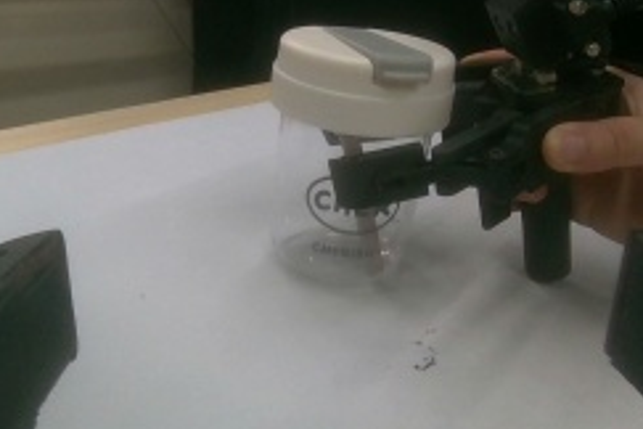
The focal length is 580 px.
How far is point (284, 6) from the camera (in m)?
1.278
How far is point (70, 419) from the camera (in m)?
0.203
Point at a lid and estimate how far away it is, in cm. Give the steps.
Position in the image: (363, 80)
Opposite edges: (273, 70), (451, 93)
Size in pixels = √((451 - 273)² + (93 - 70)²) = 179 px
True size ≈ 7.6 cm
Depth = focal length · true size / size in pixels = 580 · 7.6 / 179 = 24.6 cm
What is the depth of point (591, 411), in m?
0.229
